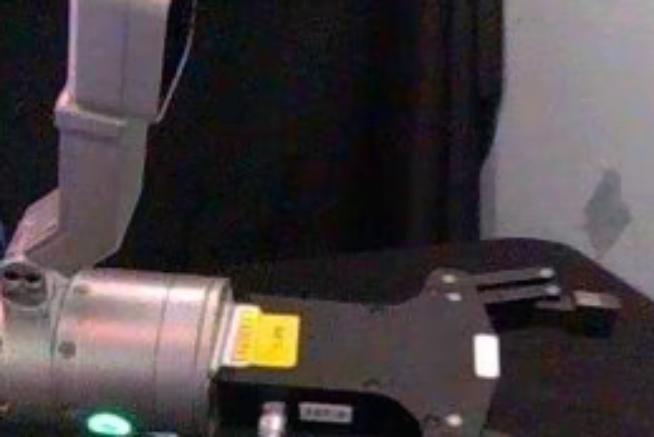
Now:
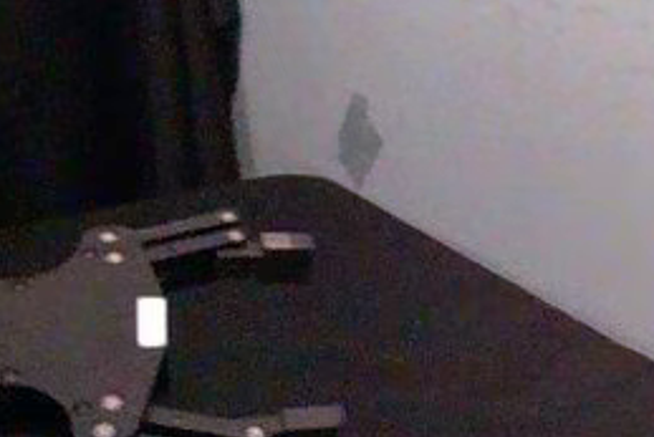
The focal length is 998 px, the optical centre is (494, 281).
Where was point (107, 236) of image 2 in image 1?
[448, 277]
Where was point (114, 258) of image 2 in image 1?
[454, 297]
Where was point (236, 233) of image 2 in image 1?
[552, 288]
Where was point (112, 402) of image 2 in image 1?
[454, 420]
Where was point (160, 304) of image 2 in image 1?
[493, 341]
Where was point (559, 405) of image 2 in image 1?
out of view
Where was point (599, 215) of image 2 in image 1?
out of view
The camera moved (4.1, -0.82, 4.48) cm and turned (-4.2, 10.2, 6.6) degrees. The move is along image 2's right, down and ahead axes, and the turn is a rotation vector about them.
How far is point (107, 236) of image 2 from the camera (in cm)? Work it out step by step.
Match in image 1: (448, 277)
Lens distortion: small
With the camera's turn undone = (448, 277) rotated by (4.2, -10.2, -6.6) degrees = (262, 219)
Shift in x = 262 − 107 = 155 px
Pixels from centre = 262 − 494 = -232 px
Depth = (focal length × move right − pixels from centre × move ahead) ÷ shift = (998 × 4.1 − (-232) × 4.48) ÷ 155 = (4091.8 − (-1039.36)) ÷ 155 = 5131.16 ÷ 155 = 33.1 cm
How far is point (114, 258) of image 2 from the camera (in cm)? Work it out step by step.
Match in image 1: (454, 297)
Lens distortion: small
With the camera's turn undone = (454, 297) rotated by (4.2, -10.2, -6.6) degrees = (271, 238)
Shift in x = 271 − 114 = 157 px
Pixels from centre = 271 − 494 = -223 px
Depth = (focal length × move right − pixels from centre × move ahead) ÷ shift = (998 × 4.1 − (-223) × 4.48) ÷ 157 = (4091.8 − (-999.04)) ÷ 157 = 5090.84 ÷ 157 = 32.4 cm
